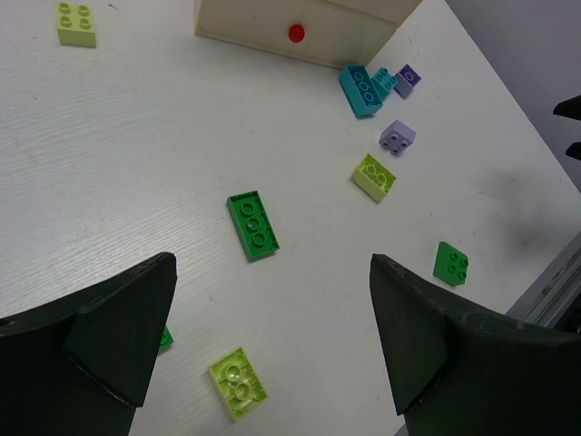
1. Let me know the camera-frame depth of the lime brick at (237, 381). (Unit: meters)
0.288 m
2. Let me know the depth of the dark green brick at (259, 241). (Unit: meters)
0.349 m
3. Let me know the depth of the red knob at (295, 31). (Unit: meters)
0.413 m
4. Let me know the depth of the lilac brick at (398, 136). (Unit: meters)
0.444 m
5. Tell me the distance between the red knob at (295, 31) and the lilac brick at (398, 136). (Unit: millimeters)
176 mm
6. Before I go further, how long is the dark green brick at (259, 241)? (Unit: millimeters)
65 mm
